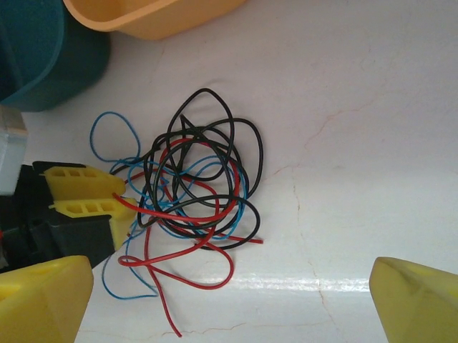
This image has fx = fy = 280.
The alignment correction needed for the orange bin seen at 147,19 in the end effector's frame is 6 centimetres to the left and 8 centimetres up.
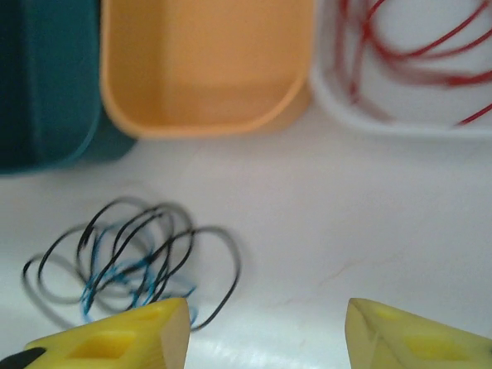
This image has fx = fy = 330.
The alignment correction needed for the orange bin seen at 194,68 in the end effector's frame is 7 centimetres to the left and 5 centimetres up.
